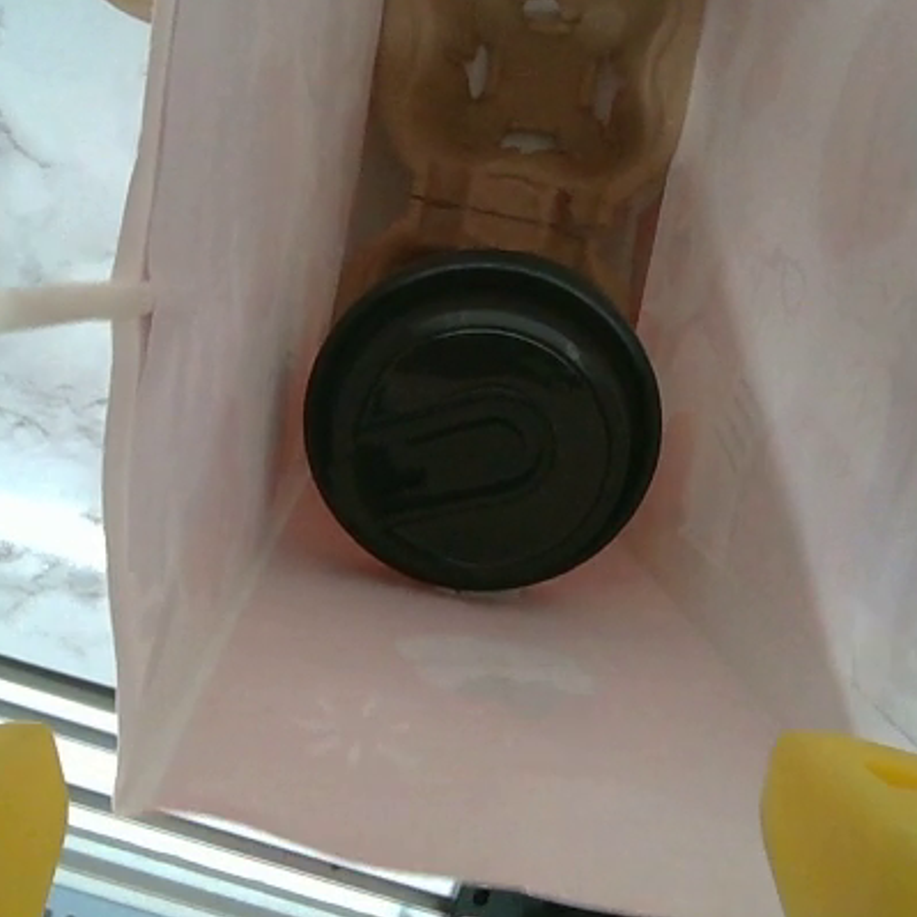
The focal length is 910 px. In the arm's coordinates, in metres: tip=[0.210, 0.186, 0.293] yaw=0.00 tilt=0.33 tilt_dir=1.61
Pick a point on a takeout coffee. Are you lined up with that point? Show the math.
Takeout coffee: at (483, 451)
Going straight down, the gripper lands at: (424, 516)
Gap right in the image ≈ 0.014 m
Gap up in the image ≈ 0.016 m
Image right, in the arm's axes = (cos(yaw), sin(yaw)) = (cos(0.00), sin(0.00)) = (1.000, 0.000)
Image up, in the arm's axes = (-sin(yaw), cos(yaw)) = (0.000, 1.000)
Move = gap right × image right + gap up × image up = 0.014 × (1.000, 0.000) + 0.016 × (0.000, 1.000) = (0.014, 0.016) m
Goal = tip + move = (0.210, 0.186) + (0.014, 0.016) = (0.224, 0.202) m
Distance to move = √(0.014² + 0.016²) = 0.021 m
Lined up (within 0.02 m)? 0.021 ≥ 0.02, so no
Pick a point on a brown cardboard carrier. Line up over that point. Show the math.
Brown cardboard carrier: at (536, 49)
Going straight down, the gripper lands at: (424, 516)
Gap right in the image ≈ 0.041 m
Gap up in the image ≈ 0.152 m
Image right, in the arm's axes = (cos(yaw), sin(yaw)) = (cos(0.00), sin(0.00)) = (1.000, 0.000)
Image up, in the arm's axes = (-sin(yaw), cos(yaw)) = (0.000, 1.000)
Move = gap right × image right + gap up × image up = 0.041 × (1.000, 0.000) + 0.152 × (0.000, 1.000) = (0.041, 0.152) m
Goal = tip + move = (0.210, 0.186) + (0.041, 0.152) = (0.251, 0.338) m
Distance to move = √(0.041² + 0.152²) = 0.157 m
Already lined up (within 0.02 m)? 0.157 ≥ 0.02, so no
